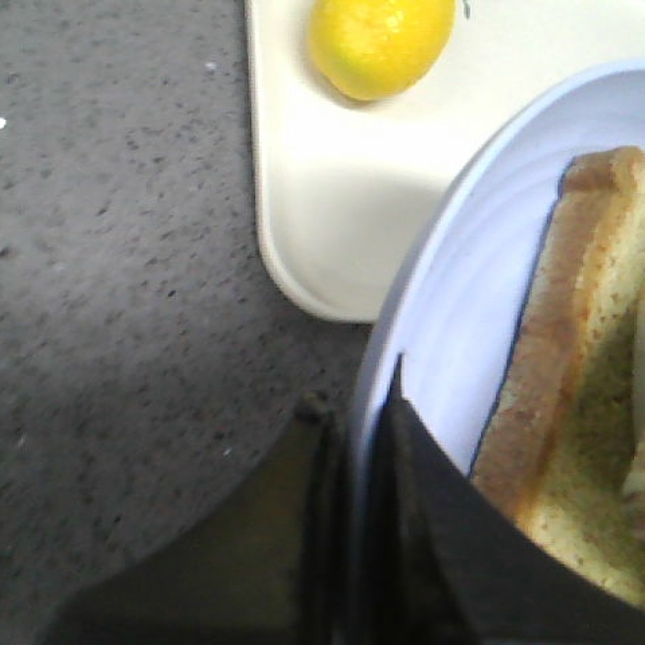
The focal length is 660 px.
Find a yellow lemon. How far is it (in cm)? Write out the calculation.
Position in the image: (378, 42)
Opposite edges: (308, 51), (442, 51)
Span in the image = 442 - 308 = 134 px
Real span ≈ 6.0 cm
Depth = focal length · real span / span in the image = 660 · 6.0 / 134 = 29.6 cm
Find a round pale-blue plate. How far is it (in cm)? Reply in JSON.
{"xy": [470, 269], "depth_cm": 16.6}
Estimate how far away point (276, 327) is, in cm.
24.9
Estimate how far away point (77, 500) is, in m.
0.20
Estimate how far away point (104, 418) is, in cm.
20.6
